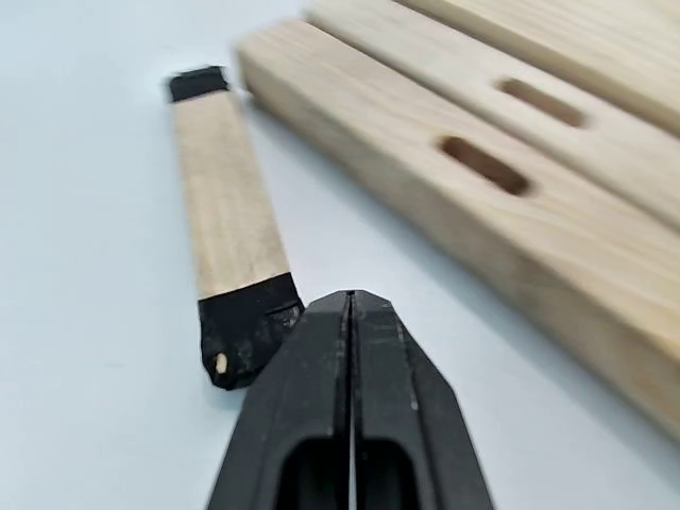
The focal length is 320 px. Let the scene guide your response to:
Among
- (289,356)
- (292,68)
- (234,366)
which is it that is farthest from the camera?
(292,68)

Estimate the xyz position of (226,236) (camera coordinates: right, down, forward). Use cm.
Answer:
(-3.9, -1.4, 10.5)

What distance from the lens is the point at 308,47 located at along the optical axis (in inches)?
5.50

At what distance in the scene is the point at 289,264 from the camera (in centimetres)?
10.7

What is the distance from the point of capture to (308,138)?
137 mm

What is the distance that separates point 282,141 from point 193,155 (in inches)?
1.44

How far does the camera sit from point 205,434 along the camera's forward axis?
3.33 inches

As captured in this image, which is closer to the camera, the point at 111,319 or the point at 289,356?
the point at 289,356

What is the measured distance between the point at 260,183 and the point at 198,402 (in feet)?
0.246

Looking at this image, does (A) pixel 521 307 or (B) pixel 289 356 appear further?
(A) pixel 521 307

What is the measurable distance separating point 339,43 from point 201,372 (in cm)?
14.3

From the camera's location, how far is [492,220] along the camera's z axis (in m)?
0.090

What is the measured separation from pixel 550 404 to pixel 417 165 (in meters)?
0.078

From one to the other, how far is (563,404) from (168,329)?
11.4 centimetres

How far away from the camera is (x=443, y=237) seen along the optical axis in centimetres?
10.7

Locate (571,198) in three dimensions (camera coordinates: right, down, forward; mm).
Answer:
(63, -23, 91)

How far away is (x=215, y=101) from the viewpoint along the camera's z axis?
143 millimetres

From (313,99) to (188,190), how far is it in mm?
58

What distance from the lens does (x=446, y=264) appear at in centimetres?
10.8

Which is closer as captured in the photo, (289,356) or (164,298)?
(289,356)

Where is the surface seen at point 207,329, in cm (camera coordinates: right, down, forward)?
(-3.9, 1.5, 9.1)

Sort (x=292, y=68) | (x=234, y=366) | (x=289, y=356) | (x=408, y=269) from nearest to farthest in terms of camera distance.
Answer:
1. (x=289, y=356)
2. (x=234, y=366)
3. (x=408, y=269)
4. (x=292, y=68)

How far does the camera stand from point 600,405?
8.6cm
